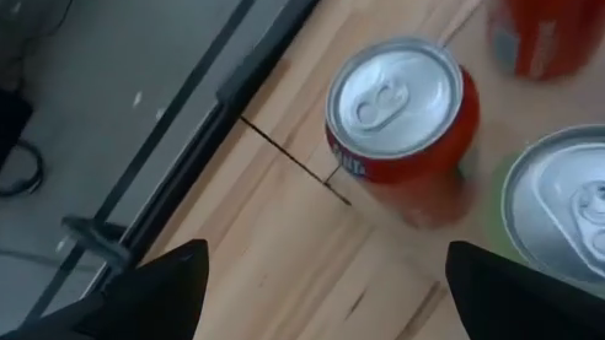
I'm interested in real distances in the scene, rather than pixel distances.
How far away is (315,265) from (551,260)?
217mm

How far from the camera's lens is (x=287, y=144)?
37.1cm

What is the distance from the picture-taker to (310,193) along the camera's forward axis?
13.61 inches

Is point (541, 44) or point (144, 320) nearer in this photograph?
point (144, 320)

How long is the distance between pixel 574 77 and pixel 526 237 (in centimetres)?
17.5

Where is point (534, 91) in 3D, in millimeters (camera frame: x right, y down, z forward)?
(147, -50, 257)

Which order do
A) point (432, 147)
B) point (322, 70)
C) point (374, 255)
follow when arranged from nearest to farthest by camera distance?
1. point (432, 147)
2. point (374, 255)
3. point (322, 70)

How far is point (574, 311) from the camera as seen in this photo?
0.217ft

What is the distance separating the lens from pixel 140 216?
38.7cm

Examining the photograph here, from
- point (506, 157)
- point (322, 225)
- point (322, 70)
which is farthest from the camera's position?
point (322, 70)

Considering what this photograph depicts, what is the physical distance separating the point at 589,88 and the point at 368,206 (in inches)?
6.02

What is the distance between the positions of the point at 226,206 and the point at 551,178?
0.291 m

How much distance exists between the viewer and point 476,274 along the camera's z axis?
9.1 cm

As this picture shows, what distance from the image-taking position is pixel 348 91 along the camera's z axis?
16.8 centimetres

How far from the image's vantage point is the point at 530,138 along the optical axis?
24.8 cm

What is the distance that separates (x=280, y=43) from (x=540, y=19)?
244 millimetres

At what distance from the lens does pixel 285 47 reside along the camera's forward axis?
40.5 centimetres

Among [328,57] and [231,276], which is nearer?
[231,276]

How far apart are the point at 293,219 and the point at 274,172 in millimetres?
49

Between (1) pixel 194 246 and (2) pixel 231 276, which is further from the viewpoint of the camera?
(2) pixel 231 276

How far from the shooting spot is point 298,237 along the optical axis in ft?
1.105

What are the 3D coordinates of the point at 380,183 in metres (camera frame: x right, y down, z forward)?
(0.033, 0.006, 0.169)

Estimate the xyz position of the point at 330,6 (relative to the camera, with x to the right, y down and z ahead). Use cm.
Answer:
(2.7, -16.1, 40.1)
